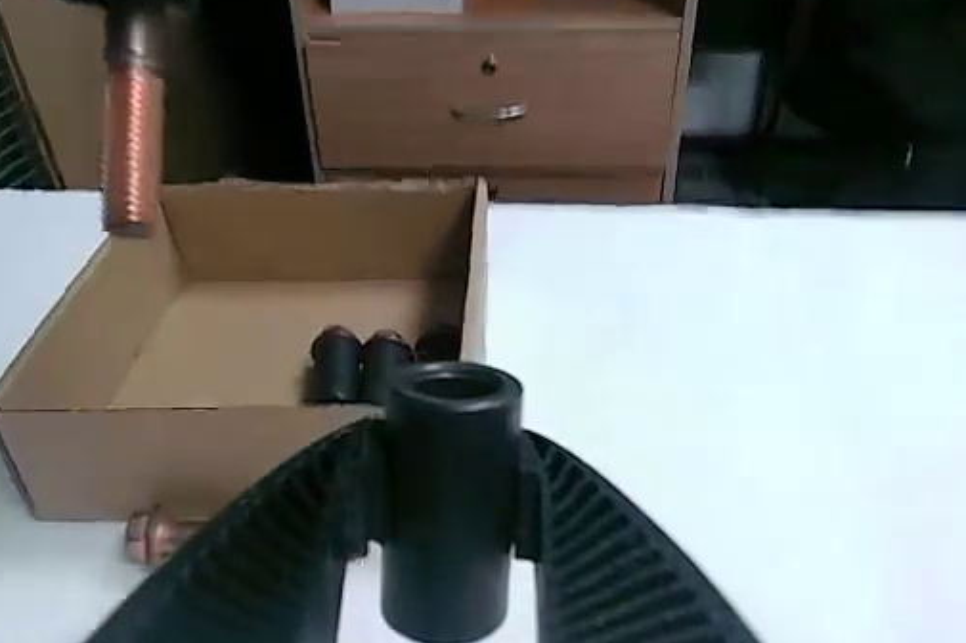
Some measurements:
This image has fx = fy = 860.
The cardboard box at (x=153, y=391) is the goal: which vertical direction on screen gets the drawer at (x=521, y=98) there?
down
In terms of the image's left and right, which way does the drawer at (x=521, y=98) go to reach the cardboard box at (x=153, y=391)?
left
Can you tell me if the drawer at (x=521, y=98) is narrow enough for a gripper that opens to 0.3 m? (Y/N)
Y
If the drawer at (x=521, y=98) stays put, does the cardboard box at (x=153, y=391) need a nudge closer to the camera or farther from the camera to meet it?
farther
